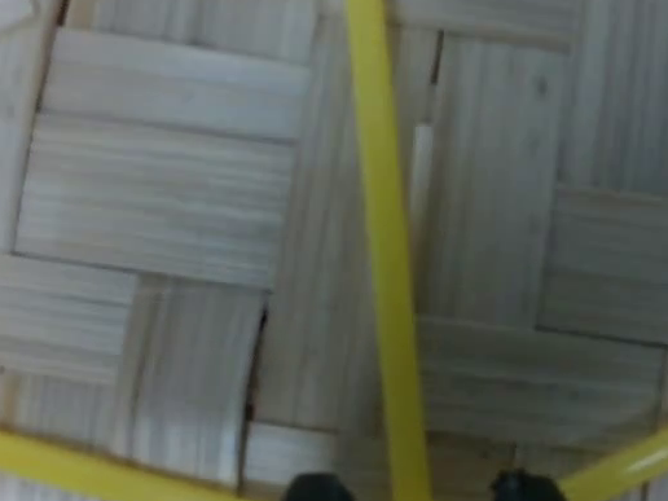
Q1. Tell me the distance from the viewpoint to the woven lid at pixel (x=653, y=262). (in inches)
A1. 4.8

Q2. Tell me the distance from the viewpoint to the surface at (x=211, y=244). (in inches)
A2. 4.9

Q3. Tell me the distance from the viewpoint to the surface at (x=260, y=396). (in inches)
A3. 4.8

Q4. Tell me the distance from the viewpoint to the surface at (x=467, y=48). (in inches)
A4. 5.0

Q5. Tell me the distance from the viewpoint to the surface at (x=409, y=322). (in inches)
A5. 4.8

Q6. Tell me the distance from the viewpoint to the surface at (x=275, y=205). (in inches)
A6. 5.0

